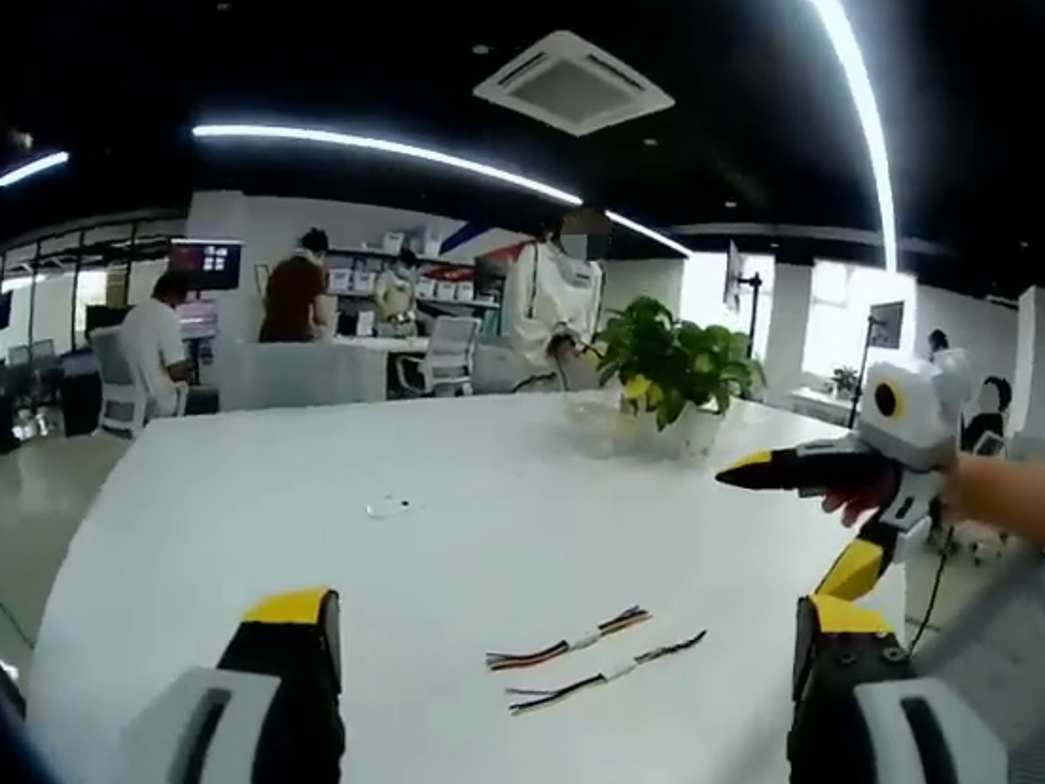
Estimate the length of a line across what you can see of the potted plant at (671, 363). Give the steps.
True size ≈ 31.9 cm
Opposite edges: (609, 320), (729, 403)
Size in the image = √((729 - 609)² + (403 - 320)²) = 146 px
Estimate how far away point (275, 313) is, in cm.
183.6
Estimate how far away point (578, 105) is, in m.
2.145
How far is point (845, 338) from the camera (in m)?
4.390
